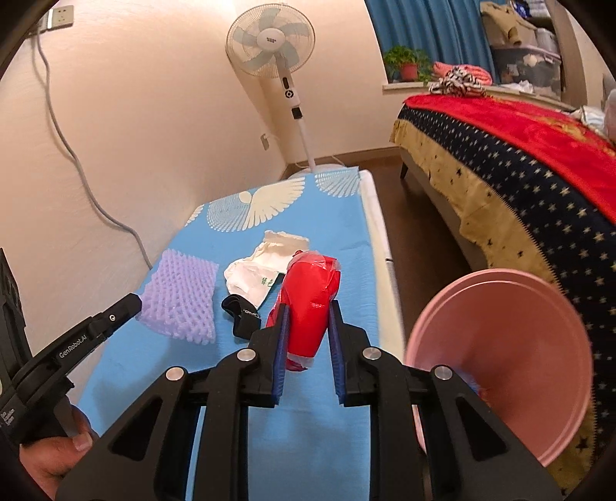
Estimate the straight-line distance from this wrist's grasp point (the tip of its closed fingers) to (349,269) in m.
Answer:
0.176

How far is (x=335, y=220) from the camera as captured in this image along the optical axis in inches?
15.23

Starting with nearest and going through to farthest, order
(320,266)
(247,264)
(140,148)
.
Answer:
(320,266), (247,264), (140,148)

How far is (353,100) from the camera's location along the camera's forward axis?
4.015 ft

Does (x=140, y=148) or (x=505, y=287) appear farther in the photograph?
(x=140, y=148)

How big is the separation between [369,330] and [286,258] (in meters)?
0.169

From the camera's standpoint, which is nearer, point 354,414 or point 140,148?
point 354,414

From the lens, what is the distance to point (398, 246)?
0.856 metres

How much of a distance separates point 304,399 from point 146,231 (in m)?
0.480

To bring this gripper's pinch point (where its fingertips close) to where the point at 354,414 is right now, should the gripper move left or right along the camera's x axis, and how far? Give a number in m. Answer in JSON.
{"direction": "right", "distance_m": 0.037}

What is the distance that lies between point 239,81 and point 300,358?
130.1 centimetres

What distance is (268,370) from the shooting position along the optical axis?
0.234 ft

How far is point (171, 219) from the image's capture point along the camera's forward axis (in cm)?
53.0

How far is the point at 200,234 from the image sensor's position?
50.5cm

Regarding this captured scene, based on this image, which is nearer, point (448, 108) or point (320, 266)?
point (320, 266)

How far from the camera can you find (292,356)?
0.110 metres

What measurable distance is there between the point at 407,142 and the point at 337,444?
1.023 m

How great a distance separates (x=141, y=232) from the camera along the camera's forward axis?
0.428 metres

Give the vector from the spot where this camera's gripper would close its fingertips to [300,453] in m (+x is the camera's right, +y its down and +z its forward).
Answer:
(-0.007, 0.130, 0.016)

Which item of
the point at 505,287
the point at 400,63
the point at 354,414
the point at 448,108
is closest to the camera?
the point at 354,414

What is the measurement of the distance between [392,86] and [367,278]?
1443 millimetres

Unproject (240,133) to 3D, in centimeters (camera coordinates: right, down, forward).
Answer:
(-30.5, -54.1, 94.6)

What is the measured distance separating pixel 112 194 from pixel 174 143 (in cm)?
26.6

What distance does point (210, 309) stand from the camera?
234 millimetres

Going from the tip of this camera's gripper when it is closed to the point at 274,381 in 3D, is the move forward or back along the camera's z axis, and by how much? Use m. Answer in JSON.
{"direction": "back", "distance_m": 0.061}

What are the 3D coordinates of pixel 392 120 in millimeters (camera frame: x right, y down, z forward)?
(550, -858, 1282)

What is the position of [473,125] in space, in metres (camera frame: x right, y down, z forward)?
(0.347, -0.268, 0.349)
